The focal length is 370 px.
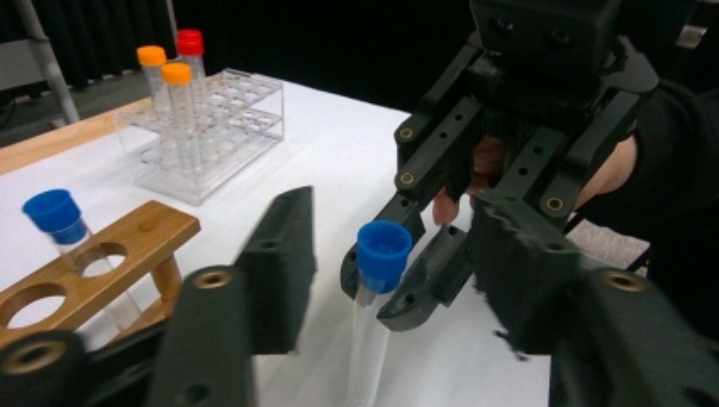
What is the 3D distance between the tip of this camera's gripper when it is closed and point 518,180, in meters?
0.05

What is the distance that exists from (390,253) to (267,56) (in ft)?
4.12

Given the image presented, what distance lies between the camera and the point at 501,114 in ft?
0.51

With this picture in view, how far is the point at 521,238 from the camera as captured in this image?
7.6cm

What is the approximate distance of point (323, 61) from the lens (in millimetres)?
1087

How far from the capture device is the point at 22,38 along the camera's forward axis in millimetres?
1731

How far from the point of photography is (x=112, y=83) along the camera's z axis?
2.12 m

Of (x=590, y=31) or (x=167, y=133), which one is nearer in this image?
(x=590, y=31)

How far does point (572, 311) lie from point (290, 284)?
0.185ft

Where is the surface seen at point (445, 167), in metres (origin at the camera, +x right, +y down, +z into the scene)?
(0.036, -0.016, 0.156)

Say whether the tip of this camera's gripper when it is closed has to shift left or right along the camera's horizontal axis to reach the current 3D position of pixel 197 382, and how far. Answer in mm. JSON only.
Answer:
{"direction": "left", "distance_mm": 31}

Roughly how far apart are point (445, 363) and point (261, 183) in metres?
0.24

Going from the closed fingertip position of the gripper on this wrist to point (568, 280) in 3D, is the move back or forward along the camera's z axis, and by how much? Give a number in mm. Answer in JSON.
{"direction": "back", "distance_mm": 43}

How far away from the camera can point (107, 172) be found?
1.227ft

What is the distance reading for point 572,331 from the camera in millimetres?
71

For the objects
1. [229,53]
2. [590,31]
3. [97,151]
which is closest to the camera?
[590,31]

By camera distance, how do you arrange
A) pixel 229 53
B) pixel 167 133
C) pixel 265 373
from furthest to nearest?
pixel 229 53 > pixel 167 133 > pixel 265 373

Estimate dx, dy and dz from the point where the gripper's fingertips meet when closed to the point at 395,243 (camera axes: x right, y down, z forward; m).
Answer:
(0.002, 0.005, 0.001)

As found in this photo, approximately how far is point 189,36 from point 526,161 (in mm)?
336

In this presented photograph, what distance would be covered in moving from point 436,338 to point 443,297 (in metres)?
0.14

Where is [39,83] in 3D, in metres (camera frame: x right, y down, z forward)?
(-1.611, -0.606, 1.841)

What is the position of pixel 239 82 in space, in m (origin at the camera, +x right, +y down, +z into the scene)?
(-0.133, -0.136, 0.408)

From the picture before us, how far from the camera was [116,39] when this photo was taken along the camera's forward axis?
209.6cm

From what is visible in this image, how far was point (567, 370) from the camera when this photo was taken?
0.225ft

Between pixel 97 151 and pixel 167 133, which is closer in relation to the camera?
pixel 167 133

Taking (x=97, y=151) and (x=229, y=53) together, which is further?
(x=229, y=53)

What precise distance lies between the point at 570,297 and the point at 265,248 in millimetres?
61
